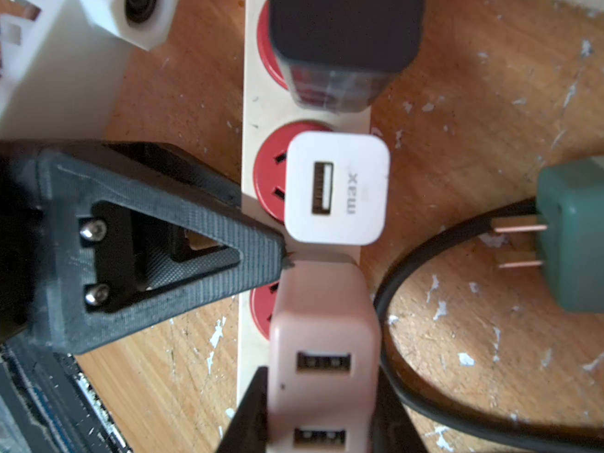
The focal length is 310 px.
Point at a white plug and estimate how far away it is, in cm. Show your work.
Position in the image: (336, 164)
Edge pixels: (286, 185), (387, 190)
Size in pixels = sqrt((387 - 286)^2 + (190 - 185)^2) = 101 px
Physical size: about 2.7 cm
Depth = focal length * physical size / size in pixels = 310 * 2.7 / 101 = 8.3 cm
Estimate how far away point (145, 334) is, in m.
0.207
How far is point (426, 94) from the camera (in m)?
0.129
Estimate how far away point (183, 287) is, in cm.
10.8
